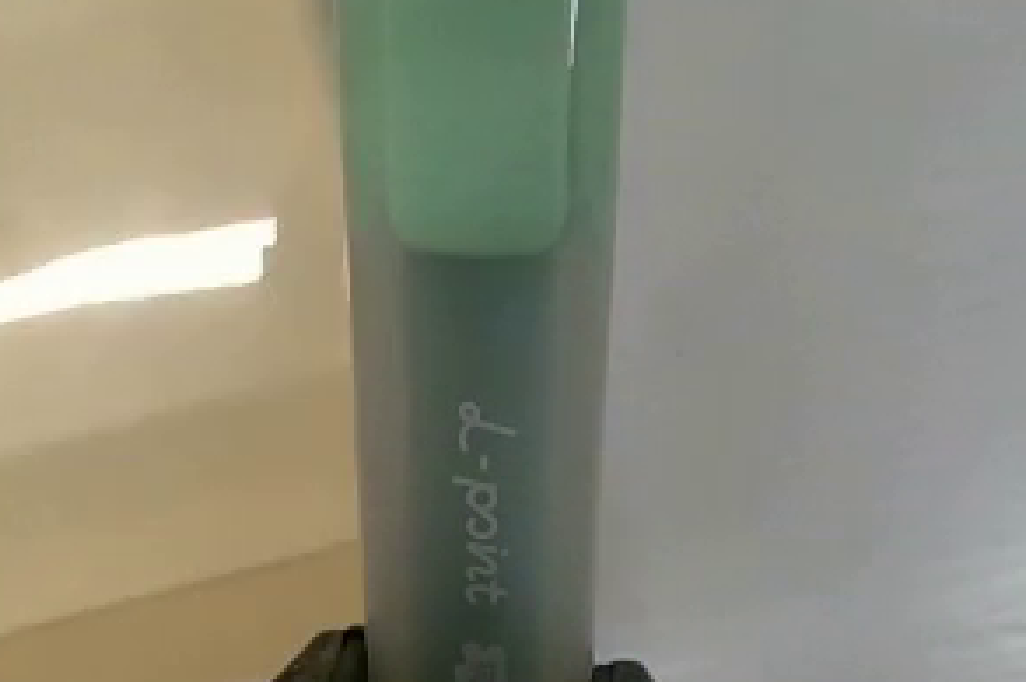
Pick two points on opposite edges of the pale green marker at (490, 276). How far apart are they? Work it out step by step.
Real size ≈ 2.1 cm
Endpoints: (355, 276), (607, 276)
Size in the image = 607 - 355 = 252 px
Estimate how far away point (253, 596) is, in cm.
28.6
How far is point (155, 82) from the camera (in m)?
0.265
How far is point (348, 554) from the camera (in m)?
0.291
